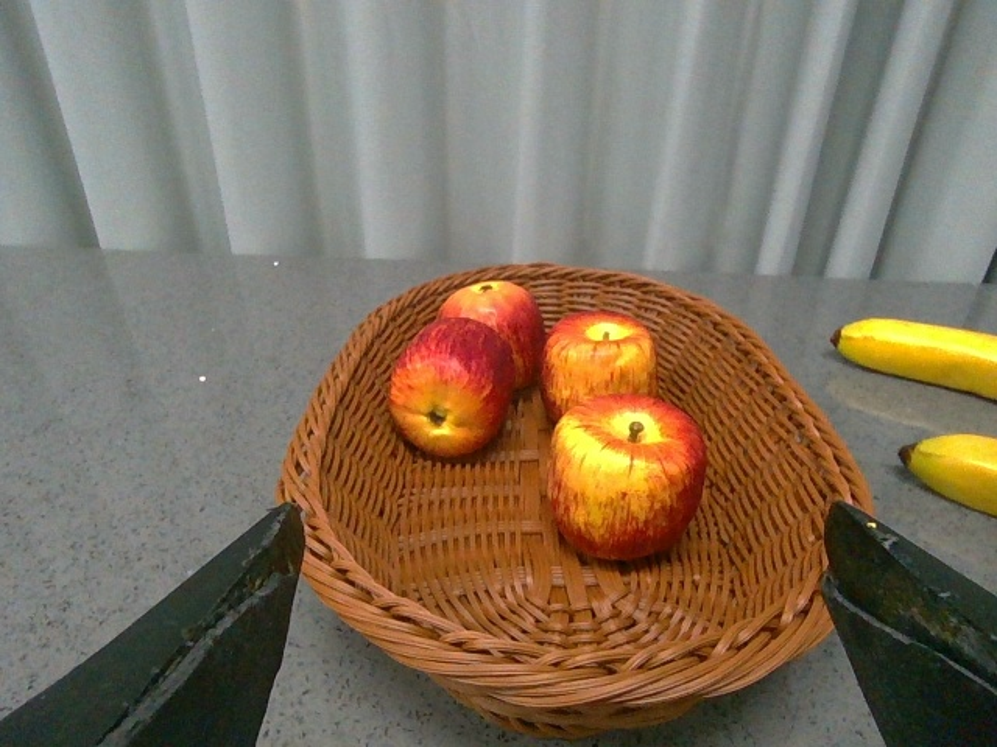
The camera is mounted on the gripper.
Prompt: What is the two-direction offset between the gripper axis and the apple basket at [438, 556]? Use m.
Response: left: 0.036m, then down: 0.138m

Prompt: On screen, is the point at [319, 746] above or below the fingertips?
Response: below

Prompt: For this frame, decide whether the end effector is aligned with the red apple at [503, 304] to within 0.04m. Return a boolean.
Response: false

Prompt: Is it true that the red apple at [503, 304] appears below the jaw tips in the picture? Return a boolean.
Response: false

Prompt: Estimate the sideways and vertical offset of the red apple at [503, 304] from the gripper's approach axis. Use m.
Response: left: 0.005m, then down: 0.076m

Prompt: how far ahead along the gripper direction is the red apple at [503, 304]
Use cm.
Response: 26.8cm

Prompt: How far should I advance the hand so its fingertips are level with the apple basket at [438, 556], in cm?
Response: 12.5cm

